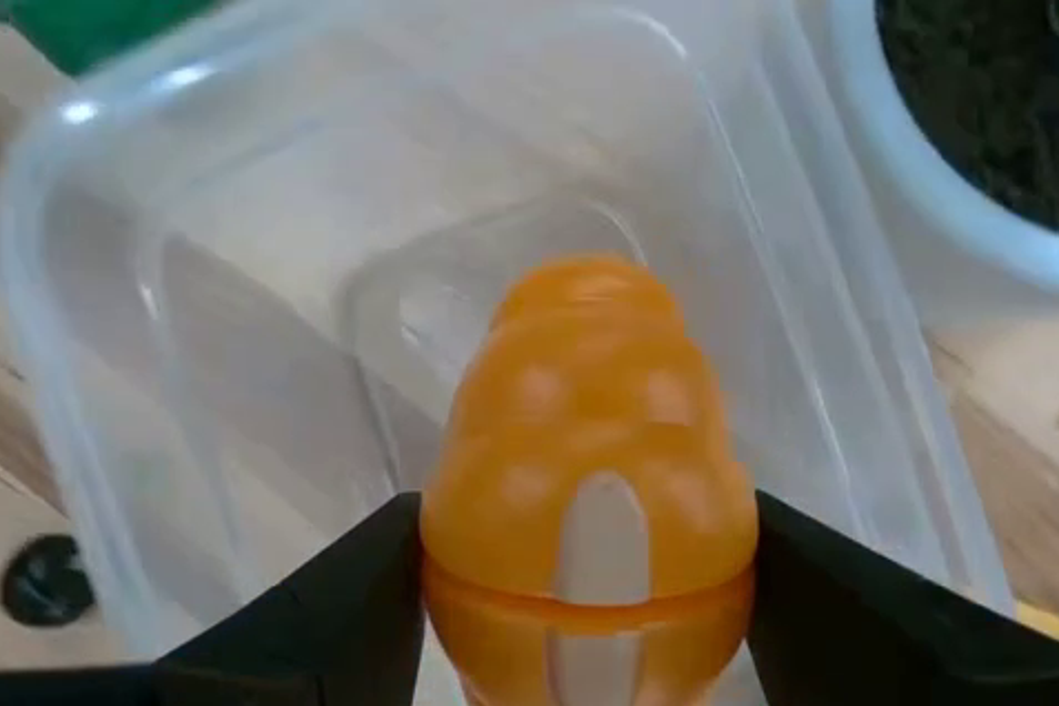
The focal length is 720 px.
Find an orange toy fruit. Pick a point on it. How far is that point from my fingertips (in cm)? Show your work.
Where the fingertips would meet: pixel (590, 523), depth ≈ 10.9 cm
Orange toy fruit: pixel (587, 498), depth ≈ 7.8 cm
Forward = object depth - fingertip depth = 7.8 - 10.9 = -3.1 cm
Right of the fingertips ≈ -0.3 cm
Down from the fingertips ≈ -0.8 cm
Straight-line distance = √(forward² + right² + down²) = √((-3.1)² + (-0.3)² + (-0.8)²) = 3.2 cm
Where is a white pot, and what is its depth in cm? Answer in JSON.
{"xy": [982, 243], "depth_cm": 10.3}
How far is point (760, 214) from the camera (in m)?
0.174
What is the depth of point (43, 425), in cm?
20.2
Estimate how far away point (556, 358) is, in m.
0.085
